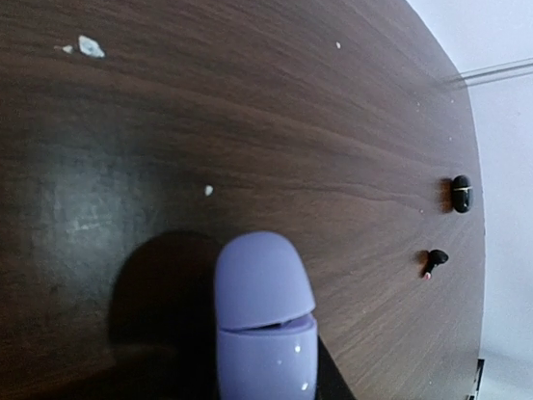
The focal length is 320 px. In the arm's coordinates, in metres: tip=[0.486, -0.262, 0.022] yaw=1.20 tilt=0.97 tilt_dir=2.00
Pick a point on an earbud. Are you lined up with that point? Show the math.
Earbud: pixel (437, 258)
Going straight down, the gripper lands at: (242, 339)
Offset right in the picture ≈ 0.212 m
Offset up in the picture ≈ 0.017 m
Picture right, in the arm's axes = (cos(yaw), sin(yaw)) = (cos(1.20), sin(1.20)) = (0.362, 0.932)
Picture up, in the arm's axes = (-sin(yaw), cos(yaw)) = (-0.932, 0.362)
Move = offset right · picture right + offset up · picture up = 0.212 · (0.362, 0.932) + 0.017 · (-0.932, 0.362) = (0.061, 0.204) m
New position = tip + move = (0.486, -0.262) + (0.061, 0.204) = (0.547, -0.058) m
Length of the move = √(0.061² + 0.204²) = 0.213 m
Lined up (within 0.02 m)? 0.213 ≥ 0.02, so no
